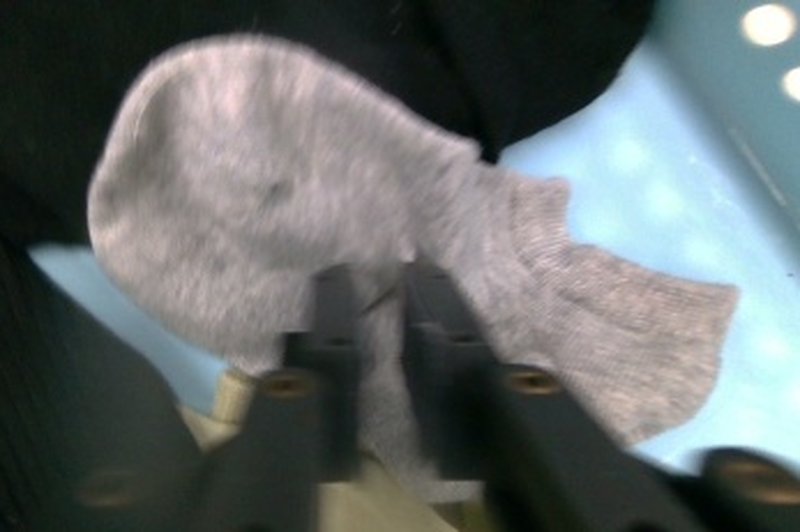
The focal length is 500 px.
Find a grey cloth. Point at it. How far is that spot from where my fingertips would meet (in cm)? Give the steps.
Where the fingertips would meet: pixel (373, 305), depth ≈ 11.2 cm
Grey cloth: pixel (275, 176), depth ≈ 9.1 cm
Forward = object depth - fingertip depth = 9.1 - 11.2 = -2.1 cm
Right of the fingertips ≈ -1.9 cm
Down from the fingertips ≈ -2.5 cm
Straight-line distance = √(forward² + right² + down²) = √((-2.1)² + (-1.9)² + (-2.5)²) = 3.8 cm
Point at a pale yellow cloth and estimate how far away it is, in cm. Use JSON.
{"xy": [376, 521], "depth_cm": 10.5}
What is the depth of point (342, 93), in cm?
8.7
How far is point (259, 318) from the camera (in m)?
0.094
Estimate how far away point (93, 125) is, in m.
0.115
